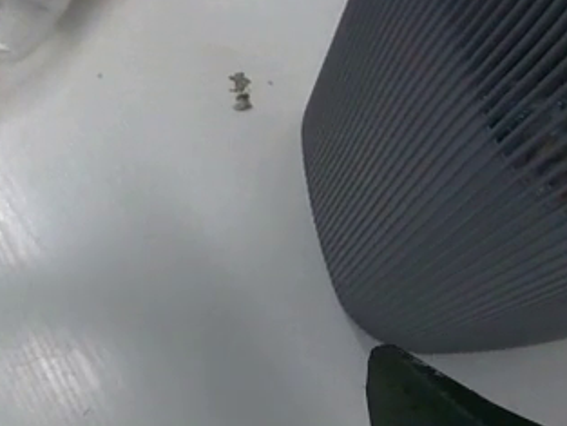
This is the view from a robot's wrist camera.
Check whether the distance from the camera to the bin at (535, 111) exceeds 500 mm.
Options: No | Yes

No

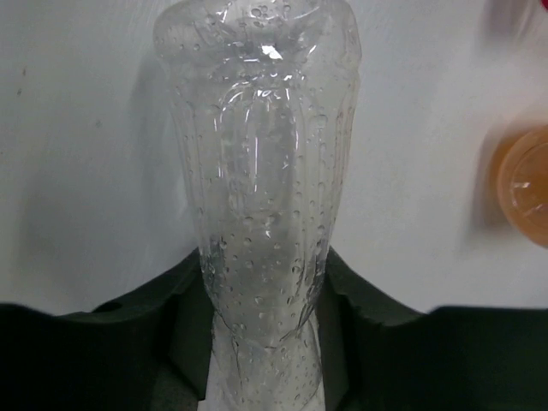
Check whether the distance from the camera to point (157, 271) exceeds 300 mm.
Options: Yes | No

No

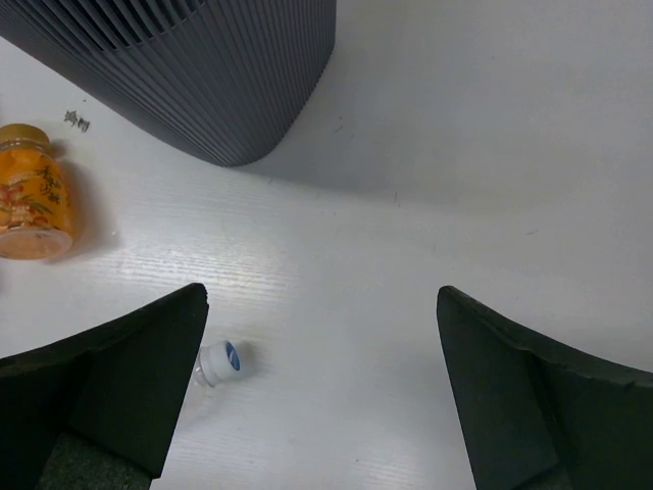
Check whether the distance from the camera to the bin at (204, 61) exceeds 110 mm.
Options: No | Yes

Yes

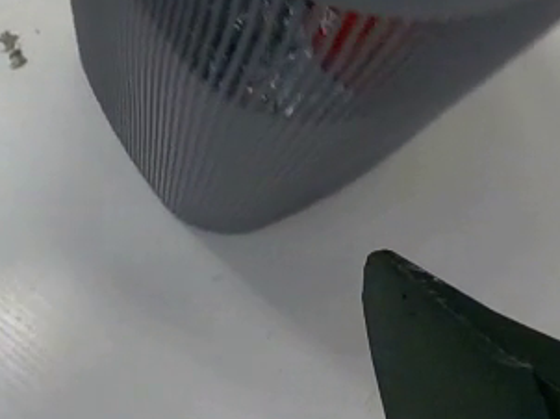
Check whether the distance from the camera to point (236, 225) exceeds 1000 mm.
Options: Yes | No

No

